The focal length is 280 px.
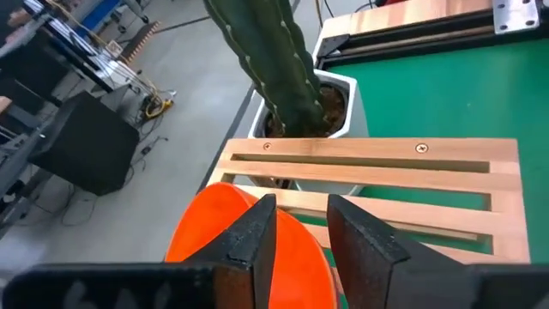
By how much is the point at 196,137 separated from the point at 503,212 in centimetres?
206.0

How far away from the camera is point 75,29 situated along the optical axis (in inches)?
107.60

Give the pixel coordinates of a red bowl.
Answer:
(202, 236)

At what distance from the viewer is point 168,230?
1.68 metres

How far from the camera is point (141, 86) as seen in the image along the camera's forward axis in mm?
2792

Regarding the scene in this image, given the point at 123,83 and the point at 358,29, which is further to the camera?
the point at 123,83

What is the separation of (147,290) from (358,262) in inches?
2.24

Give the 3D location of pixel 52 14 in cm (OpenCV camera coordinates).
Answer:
(-205.9, -131.3, 252.5)

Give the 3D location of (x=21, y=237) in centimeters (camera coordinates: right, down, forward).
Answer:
(-225.7, 70.6, 242.5)

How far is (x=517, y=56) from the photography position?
0.40 meters

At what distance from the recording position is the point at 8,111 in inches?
82.80

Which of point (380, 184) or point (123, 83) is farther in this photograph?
point (123, 83)

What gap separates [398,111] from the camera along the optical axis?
0.43 metres

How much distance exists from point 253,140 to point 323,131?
0.08m

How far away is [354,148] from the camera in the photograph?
9.21 inches

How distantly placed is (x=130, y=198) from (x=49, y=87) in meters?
1.95

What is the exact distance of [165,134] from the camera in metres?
2.29

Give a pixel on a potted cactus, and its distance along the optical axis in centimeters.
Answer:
[274, 69], 26.1 centimeters
